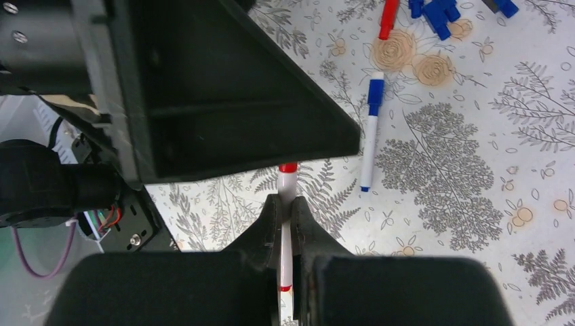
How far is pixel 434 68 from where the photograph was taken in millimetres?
259

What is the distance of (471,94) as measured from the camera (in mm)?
249

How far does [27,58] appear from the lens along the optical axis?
0.356 ft

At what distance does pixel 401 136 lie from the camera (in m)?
0.270

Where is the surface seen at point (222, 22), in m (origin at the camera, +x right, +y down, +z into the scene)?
(-0.022, -0.046, 0.094)

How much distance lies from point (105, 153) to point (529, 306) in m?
0.503

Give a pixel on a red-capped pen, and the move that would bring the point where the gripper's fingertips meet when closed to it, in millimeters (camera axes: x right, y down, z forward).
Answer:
[287, 185], offset (0, -10, -12)

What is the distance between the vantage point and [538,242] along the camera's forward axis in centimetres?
23.1

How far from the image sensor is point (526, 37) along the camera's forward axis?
9.20 inches

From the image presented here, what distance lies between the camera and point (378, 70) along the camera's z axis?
0.278 meters

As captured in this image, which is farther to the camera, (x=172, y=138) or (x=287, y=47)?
(x=287, y=47)

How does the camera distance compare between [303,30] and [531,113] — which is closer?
[531,113]

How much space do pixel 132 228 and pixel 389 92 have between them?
0.362 meters

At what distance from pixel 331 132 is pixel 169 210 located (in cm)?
32.4

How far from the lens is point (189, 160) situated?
0.105 m

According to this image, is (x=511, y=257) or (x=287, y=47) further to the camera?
(x=287, y=47)

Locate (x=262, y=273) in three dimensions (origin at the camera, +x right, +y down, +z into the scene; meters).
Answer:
(-0.004, 0.016, 0.045)

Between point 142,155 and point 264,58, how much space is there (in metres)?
0.051
